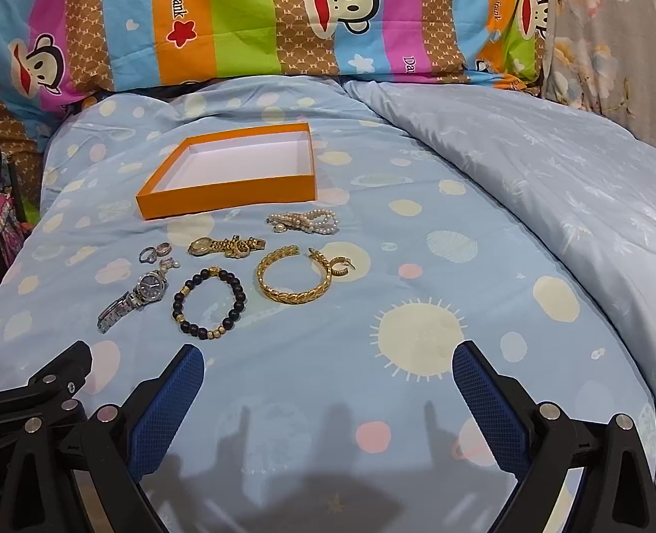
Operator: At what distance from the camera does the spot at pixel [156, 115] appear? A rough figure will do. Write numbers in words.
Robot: twenty-two inches
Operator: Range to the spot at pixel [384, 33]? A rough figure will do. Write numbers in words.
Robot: twenty-five inches
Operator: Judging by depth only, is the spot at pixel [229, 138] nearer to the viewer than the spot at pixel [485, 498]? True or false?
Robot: false
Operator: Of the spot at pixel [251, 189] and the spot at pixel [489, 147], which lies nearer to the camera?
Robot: the spot at pixel [251, 189]
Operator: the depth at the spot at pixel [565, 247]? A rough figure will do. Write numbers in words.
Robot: nine inches
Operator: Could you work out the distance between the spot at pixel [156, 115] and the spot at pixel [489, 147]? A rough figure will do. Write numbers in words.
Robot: twenty-six inches
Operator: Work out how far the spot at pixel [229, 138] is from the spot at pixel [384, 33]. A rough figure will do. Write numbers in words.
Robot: twenty-one inches
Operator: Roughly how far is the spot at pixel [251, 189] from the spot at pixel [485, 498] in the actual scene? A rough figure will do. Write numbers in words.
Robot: thirteen inches
